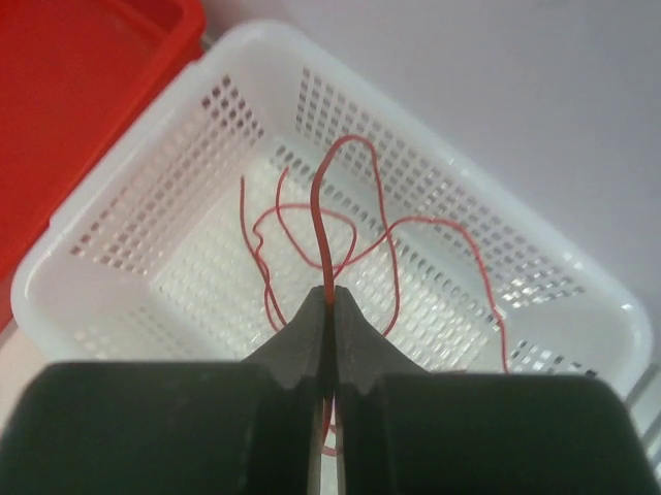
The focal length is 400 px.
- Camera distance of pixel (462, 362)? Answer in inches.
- 14 in
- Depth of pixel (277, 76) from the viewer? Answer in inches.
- 12 in
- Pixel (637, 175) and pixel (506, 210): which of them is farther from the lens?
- Pixel (506, 210)
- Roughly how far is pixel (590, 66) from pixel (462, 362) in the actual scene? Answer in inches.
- 10 in
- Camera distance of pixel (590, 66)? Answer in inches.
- 6 in
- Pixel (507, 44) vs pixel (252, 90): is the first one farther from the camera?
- No
